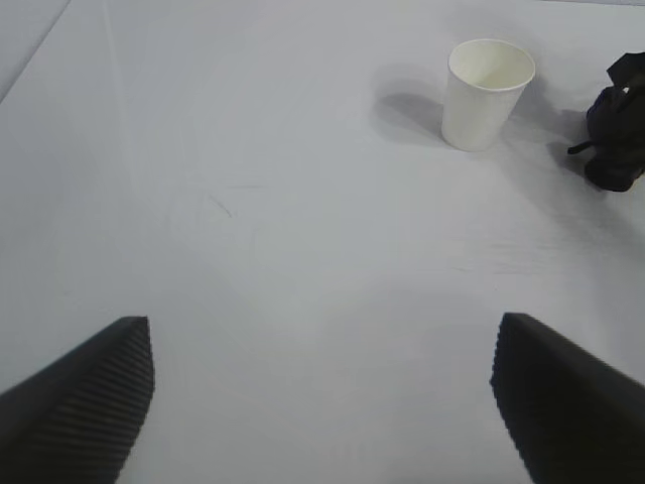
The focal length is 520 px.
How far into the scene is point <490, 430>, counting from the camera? 347 millimetres
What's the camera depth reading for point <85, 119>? 522 millimetres
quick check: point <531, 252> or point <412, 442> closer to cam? Point <412, 442>
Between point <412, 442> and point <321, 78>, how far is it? 386 millimetres
